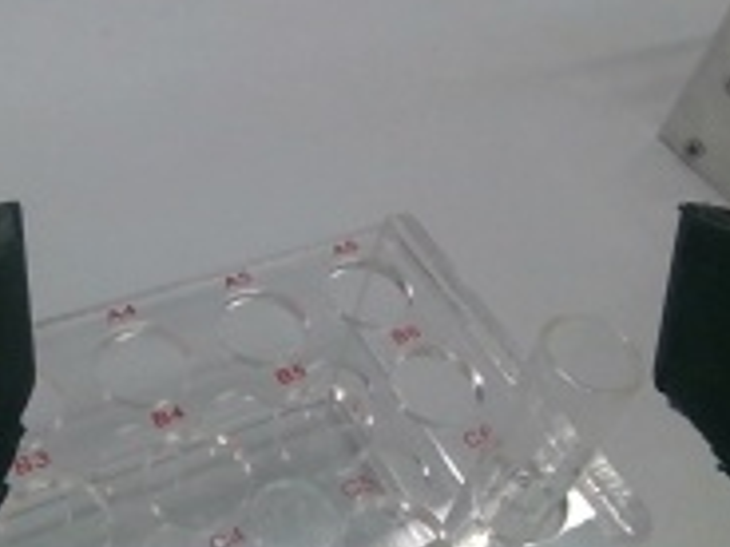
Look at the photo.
Question: Estimate depth: the spot at pixel (438,449). [inches]
Answer: Approximately 6.1 in.

Question: how far between the spot at pixel (454,5) and the spot at pixel (438,449)
[inches]
Answer: The distance is about 11.1 in.

Question: Given the spot at pixel (454,5) and the spot at pixel (418,148), return the one closer to the camera.
Answer: Going with the spot at pixel (418,148).

Question: farther from camera: the spot at pixel (712,17) or the spot at pixel (628,307)?
Answer: The spot at pixel (712,17) lies farther out.

Question: From this vantage point, how far off is the spot at pixel (224,140), in inches?
Answer: Somewhere near 11.8 in.

Question: How far is the spot at pixel (628,307) to the spot at pixel (418,148), in inches?
Answer: It comes to 3.6 in.

Question: Report the depth value at the spot at pixel (482,350). [inches]
Answer: Looks like 6.7 in.

Question: Quick check: how far is the spot at pixel (712,17) from the spot at pixel (482,350), in inches?
Answer: They're about 12.7 in apart.

